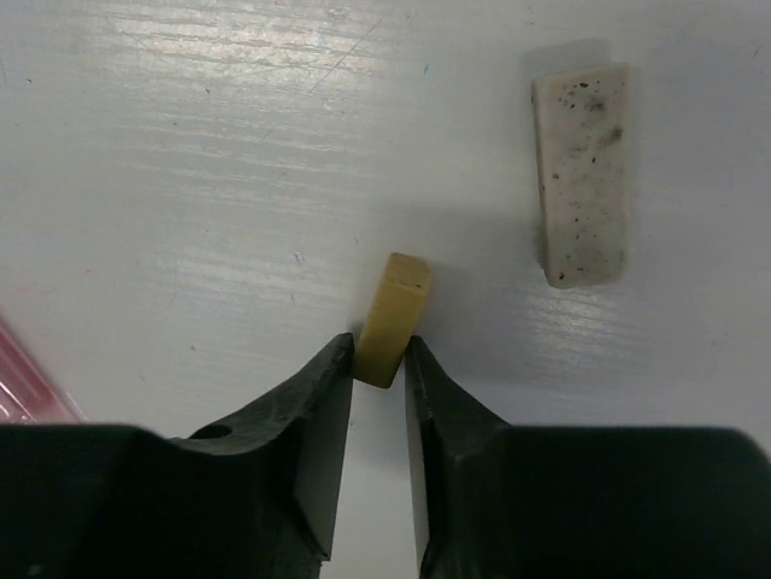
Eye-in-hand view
From the look of it, the speckled white eraser seen at (580, 105) is 11.0 centimetres from the camera.
The longest side of the speckled white eraser seen at (580, 105) is approximately 5.3 centimetres.
The tan eraser seen at (405, 282) is at a depth of 13.2 centimetres.
Measured point to point, the speckled white eraser seen at (580, 105) and the tan eraser seen at (405, 282) are 6.2 centimetres apart.
For the tan eraser seen at (405, 282), the width is 1.4 centimetres.
Taking its longest dimension, the tan eraser seen at (405, 282) measures about 4.0 centimetres.
